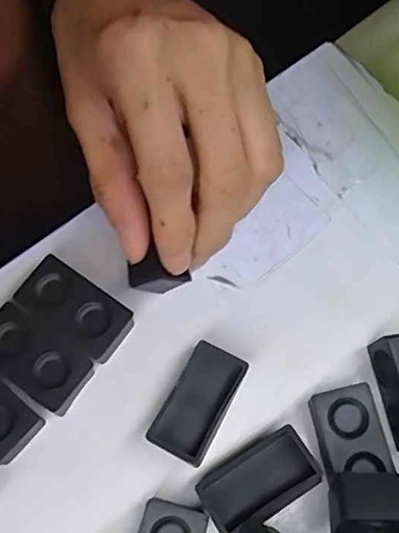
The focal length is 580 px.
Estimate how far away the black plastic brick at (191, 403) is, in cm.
22.4
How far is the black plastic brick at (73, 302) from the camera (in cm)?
23.1
